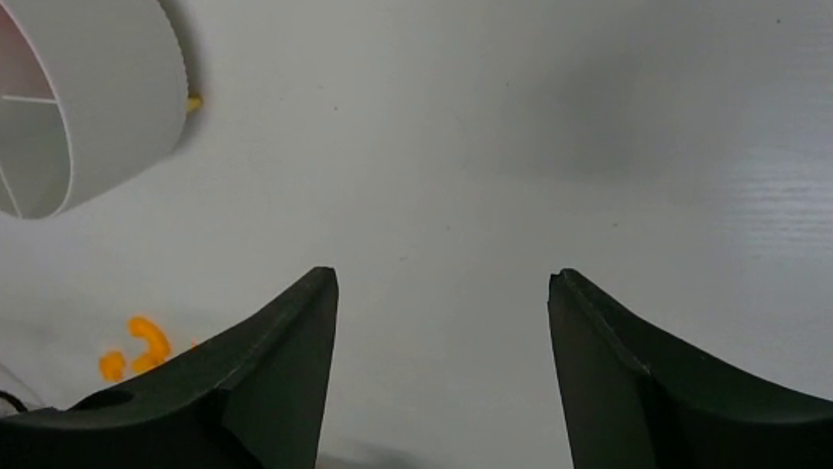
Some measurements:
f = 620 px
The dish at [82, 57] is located 23.7 cm from the end effector's fingertips.
